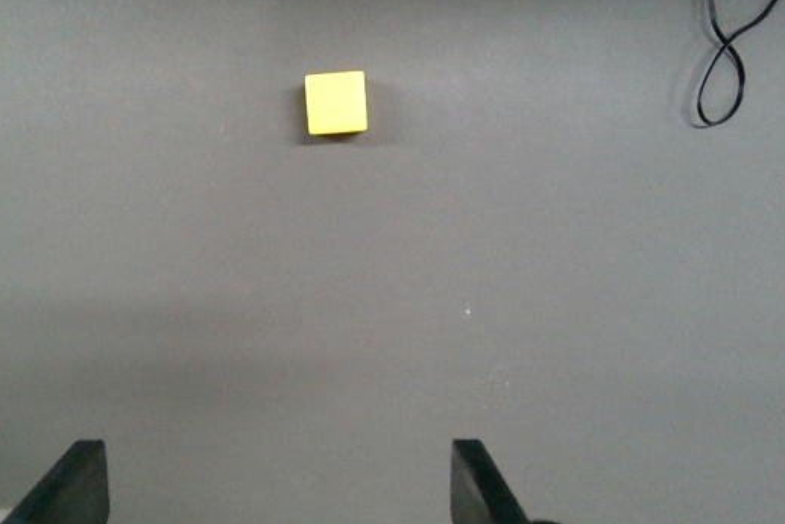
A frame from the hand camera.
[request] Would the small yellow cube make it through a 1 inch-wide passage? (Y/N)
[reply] N
